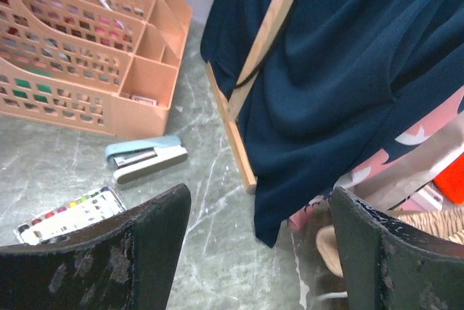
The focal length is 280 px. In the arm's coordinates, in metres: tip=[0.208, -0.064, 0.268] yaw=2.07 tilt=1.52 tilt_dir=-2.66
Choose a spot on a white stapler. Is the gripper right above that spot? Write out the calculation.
White stapler: at (140, 157)
Spot straight below the gripper: (176, 284)
Offset right in the picture ~ -0.085 m
Offset up in the picture ~ 0.149 m
Picture right, in the arm's axes = (cos(yaw), sin(yaw)) = (cos(2.07), sin(2.07)) = (-0.479, 0.878)
Picture up, in the arm's axes = (-sin(yaw), cos(yaw)) = (-0.878, -0.479)
Move = offset right * picture right + offset up * picture up = -0.085 * (-0.479, 0.878) + 0.149 * (-0.878, -0.479) = (-0.090, -0.146) m
New position = tip + move = (0.208, -0.064) + (-0.090, -0.146) = (0.118, -0.210) m
Length of the move = sqrt((-0.090)**2 + (-0.146)**2) = 0.172 m
Lined up (within 0.02 m)? 0.172 >= 0.02, so no
